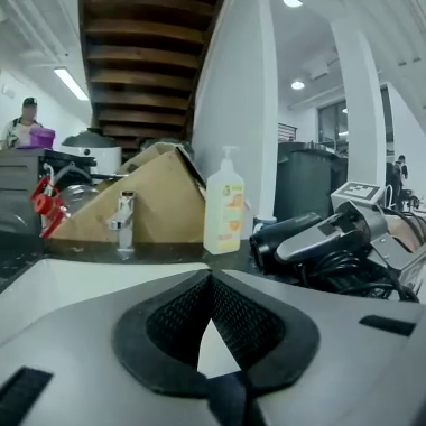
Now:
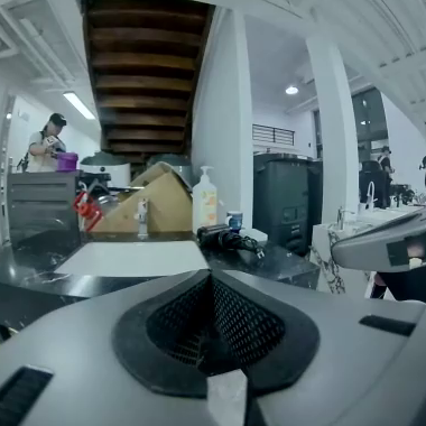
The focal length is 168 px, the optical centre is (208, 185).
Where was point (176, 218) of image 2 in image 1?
[178, 223]
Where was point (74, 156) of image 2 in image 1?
[50, 133]
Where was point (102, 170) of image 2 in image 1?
[86, 154]
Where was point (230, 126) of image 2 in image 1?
[247, 105]
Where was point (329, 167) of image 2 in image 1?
[352, 165]
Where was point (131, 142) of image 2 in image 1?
[125, 125]
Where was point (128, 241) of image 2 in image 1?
[95, 261]
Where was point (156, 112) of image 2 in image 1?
[155, 91]
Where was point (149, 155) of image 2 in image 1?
[144, 140]
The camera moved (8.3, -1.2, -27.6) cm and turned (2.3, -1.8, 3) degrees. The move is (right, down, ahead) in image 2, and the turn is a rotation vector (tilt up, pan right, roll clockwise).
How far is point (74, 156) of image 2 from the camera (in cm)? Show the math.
Match in image 1: (50, 133)
Lens distortion: too large to triangulate
Depth ≈ 110.4 cm
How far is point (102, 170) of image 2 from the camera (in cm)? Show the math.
Match in image 1: (86, 154)
Lens distortion: too large to triangulate
Depth ≈ 149.2 cm
